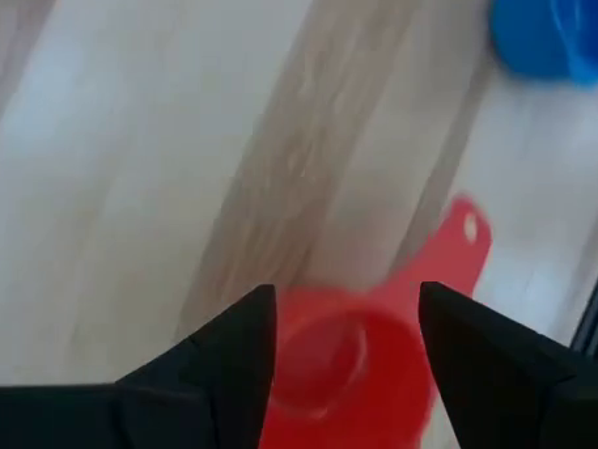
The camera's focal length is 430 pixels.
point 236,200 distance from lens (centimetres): 21.2
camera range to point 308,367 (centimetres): 22.7
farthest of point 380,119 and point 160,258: point 380,119
